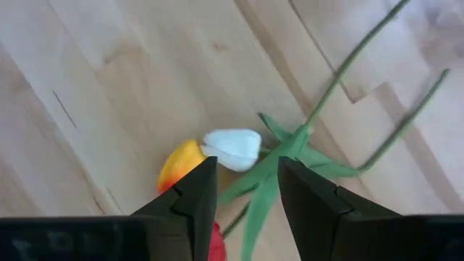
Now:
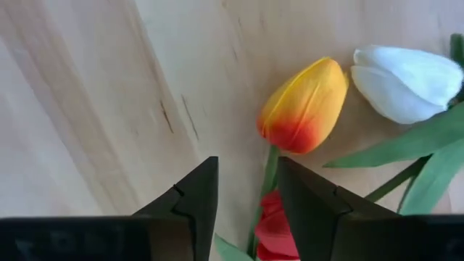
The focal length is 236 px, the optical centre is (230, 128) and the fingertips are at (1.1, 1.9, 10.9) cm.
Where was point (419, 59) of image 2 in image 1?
[232, 135]
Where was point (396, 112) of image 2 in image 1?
[232, 166]
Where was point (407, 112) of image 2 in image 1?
[237, 165]
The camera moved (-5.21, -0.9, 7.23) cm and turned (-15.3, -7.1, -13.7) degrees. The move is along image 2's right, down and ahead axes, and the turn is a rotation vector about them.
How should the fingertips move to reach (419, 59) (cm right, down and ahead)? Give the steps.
Same point in image 1: (232, 135)
Lens distortion: small
With the camera's turn undone = (232, 135) rotated by (15.3, 7.1, 13.7) degrees = (268, 75)
Disparity in x = 268 − 419 = -151 px
Pixels from centre = 268 − 230 = 38 px
Depth = (focal length × move right − pixels from centre × move ahead) ÷ disparity = (236 × (-5.21) − 38 × 7.23) ÷ (-151) = (-1229.56 − 274.74) ÷ (-151) = -1504.3 ÷ (-151) = 10.0 cm
Right of the camera ≈ 8.2 cm
Down from the camera ≈ -3.0 cm
From the fingertips = (right, down, depth) − fingertips = (8.2, -3.0, 10.0) − (1.1, 1.9, 10.9) = (7.1, -4.9, -0.9) cm
Would closing now pinch that exact spot? no
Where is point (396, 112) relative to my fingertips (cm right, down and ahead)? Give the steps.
Same point in image 1: (232, 166)
Lens distortion: small
With the camera's turn undone = (232, 166) rotated by (15.3, 7.1, 13.7) degrees = (260, 106)
Disparity in x = 260 − 396 = -136 px
Pixels from centre = 260 − 230 = 30 px
Depth = (focal length × move right − pixels from centre × move ahead) ÷ disparity = (236 × (-5.21) − 30 × 7.23) ÷ (-136) = (-1229.56 − 216.9) ÷ (-136) = -1446.46 ÷ (-136) = 10.6 cm
Right of the camera = (x − centre x) × depth ÷ focal length = (396 − 230) × 10.6 ÷ 236 = 7.5 cm
Down from the camera = (y − centre y) × depth ÷ focal length = (112 − 128) × 10.6 ÷ 236 = -0.7 cm
From the fingertips = (right, down, depth) − fingertips = (7.5, -0.7, 10.6) − (1.1, 1.9, 10.9) = (6.4, -2.6, -0.3) cm
Would closing now pinch that exact spot? no
